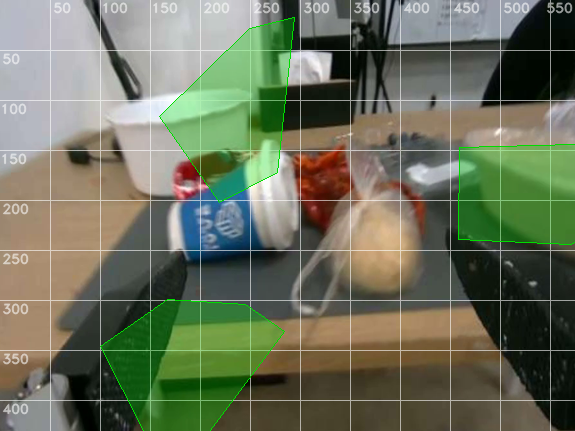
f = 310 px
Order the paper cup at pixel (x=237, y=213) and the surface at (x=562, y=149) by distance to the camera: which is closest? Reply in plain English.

The closer one is the paper cup at pixel (x=237, y=213).

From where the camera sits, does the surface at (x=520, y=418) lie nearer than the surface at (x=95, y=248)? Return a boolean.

false

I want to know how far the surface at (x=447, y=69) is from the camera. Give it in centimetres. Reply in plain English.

I'd estimate 269.8cm.

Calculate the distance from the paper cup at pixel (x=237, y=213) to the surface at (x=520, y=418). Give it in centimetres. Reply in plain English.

Looks like 125.1cm.

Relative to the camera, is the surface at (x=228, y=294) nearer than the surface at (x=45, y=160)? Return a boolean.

true

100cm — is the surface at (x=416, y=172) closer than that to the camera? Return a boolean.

true

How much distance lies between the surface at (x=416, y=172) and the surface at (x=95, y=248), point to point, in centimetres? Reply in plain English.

About 44.0cm, straight-line.

